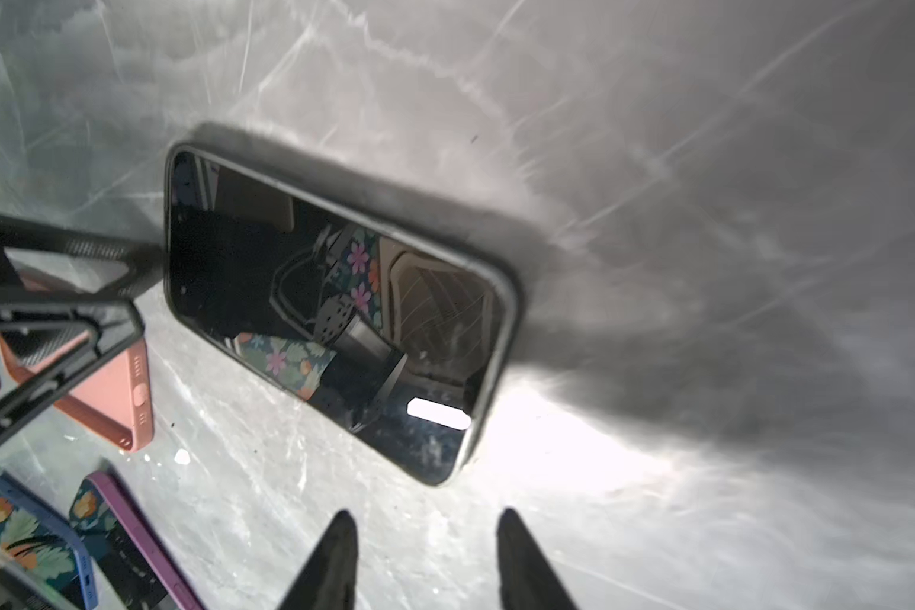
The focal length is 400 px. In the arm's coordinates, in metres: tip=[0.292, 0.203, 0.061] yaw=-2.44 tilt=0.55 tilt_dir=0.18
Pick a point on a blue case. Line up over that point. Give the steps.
Blue case: at (42, 544)
Where the gripper would land: (476, 440)
Error right in the picture ≈ -0.370 m
Error up in the picture ≈ -0.181 m
Picture right, in the arm's axes = (cos(yaw), sin(yaw)) = (cos(-2.44), sin(-2.44)) = (-0.764, -0.645)
Picture up, in the arm's axes = (-sin(yaw), cos(yaw)) = (0.645, -0.764)
Move = error right · picture right + error up · picture up = -0.370 · (-0.764, -0.645) + (-0.181) · (0.645, -0.764) = (0.166, 0.377) m
Target = tip + move = (0.292, 0.203) + (0.166, 0.377) = (0.458, 0.580) m
Distance to move = √(0.166² + 0.377²) = 0.412 m
Lined up to begin with (within 0.02 m)? 0.412 ≥ 0.02, so no
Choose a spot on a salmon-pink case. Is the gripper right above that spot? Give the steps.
Salmon-pink case: at (116, 390)
Where the gripper would land: (476, 440)
Error right in the picture ≈ -0.223 m
Error up in the picture ≈ -0.027 m, after correcting for the viewing angle (in raw pixels, the point is above the landing spot)
Picture right, in the arm's axes = (cos(yaw), sin(yaw)) = (cos(-2.44), sin(-2.44)) = (-0.764, -0.645)
Picture up, in the arm's axes = (-sin(yaw), cos(yaw)) = (0.645, -0.764)
Move = error right · picture right + error up · picture up = -0.223 · (-0.764, -0.645) + (-0.027) · (0.645, -0.764) = (0.153, 0.164) m
Target = tip + move = (0.292, 0.203) + (0.153, 0.164) = (0.445, 0.367) m
Distance to move = √(0.153² + 0.164²) = 0.224 m
Lined up (within 0.02 m)? 0.224 ≥ 0.02, so no
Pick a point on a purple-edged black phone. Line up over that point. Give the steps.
Purple-edged black phone: at (160, 568)
Where the gripper would land: (476, 440)
Error right in the picture ≈ -0.199 m
Error up in the picture ≈ -0.130 m
Picture right, in the arm's axes = (cos(yaw), sin(yaw)) = (cos(-2.44), sin(-2.44)) = (-0.764, -0.645)
Picture up, in the arm's axes = (-sin(yaw), cos(yaw)) = (0.645, -0.764)
Move = error right · picture right + error up · picture up = -0.199 · (-0.764, -0.645) + (-0.130) · (0.645, -0.764) = (0.068, 0.228) m
Target = tip + move = (0.292, 0.203) + (0.068, 0.228) = (0.360, 0.431) m
Distance to move = √(0.068² + 0.228²) = 0.238 m
Lined up to begin with (within 0.02 m)? 0.238 ≥ 0.02, so no
